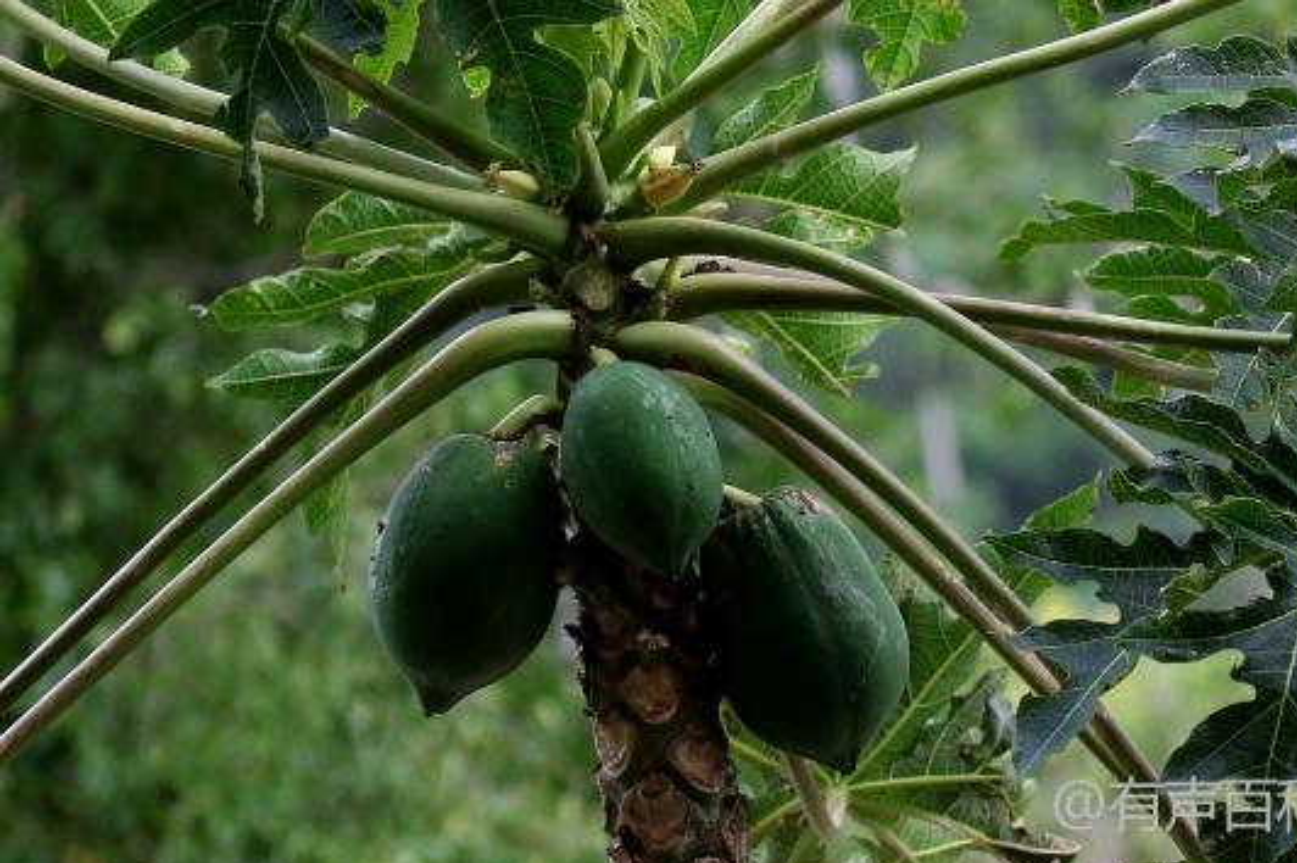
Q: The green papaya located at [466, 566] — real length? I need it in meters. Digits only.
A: 0.18
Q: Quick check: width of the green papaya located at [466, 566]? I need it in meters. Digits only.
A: 0.12
